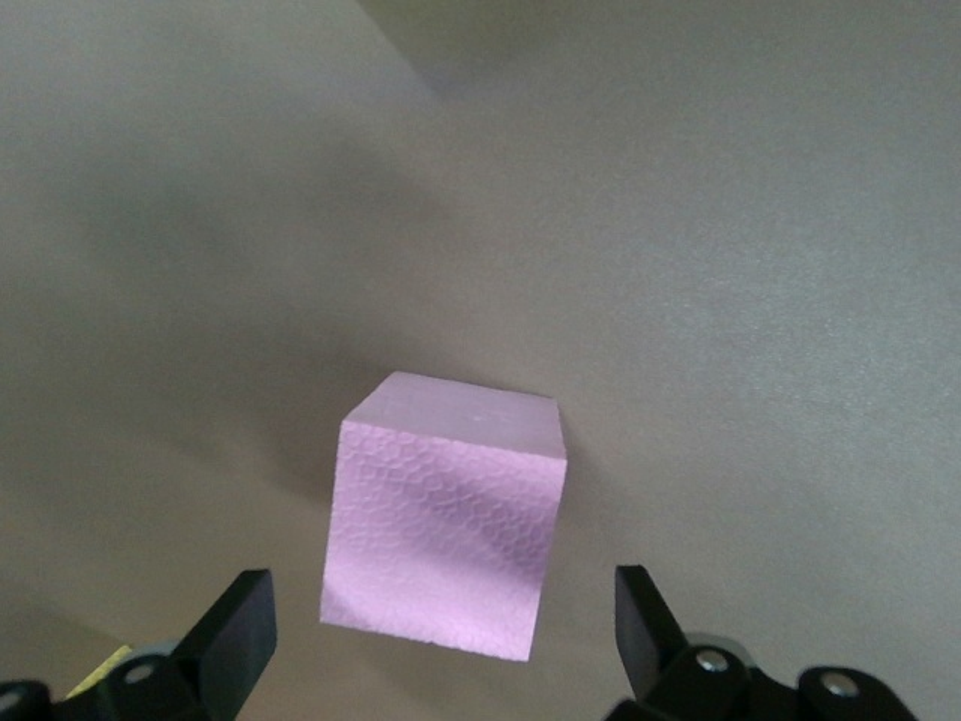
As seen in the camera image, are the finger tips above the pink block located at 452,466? No.
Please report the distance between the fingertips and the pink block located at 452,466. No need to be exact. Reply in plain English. From the end effector fingertips to the pink block located at 452,466 it is 4 cm.
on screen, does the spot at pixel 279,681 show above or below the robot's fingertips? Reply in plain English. The spot at pixel 279,681 appears below the robot's fingertips in the image.
